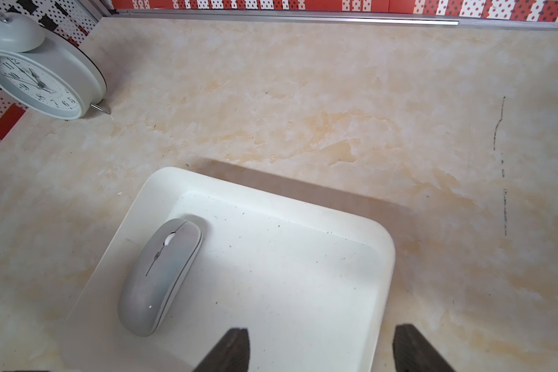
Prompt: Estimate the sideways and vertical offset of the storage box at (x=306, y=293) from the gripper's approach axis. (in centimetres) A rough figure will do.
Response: 1 cm left; 9 cm down

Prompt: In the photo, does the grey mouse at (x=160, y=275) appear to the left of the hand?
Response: yes

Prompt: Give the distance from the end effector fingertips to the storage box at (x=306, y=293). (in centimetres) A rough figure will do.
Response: approximately 14 cm

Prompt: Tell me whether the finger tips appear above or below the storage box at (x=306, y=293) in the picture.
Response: below

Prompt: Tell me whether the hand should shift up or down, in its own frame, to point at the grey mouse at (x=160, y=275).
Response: down

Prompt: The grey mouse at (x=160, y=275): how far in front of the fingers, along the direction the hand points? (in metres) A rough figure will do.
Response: approximately 0.13 m

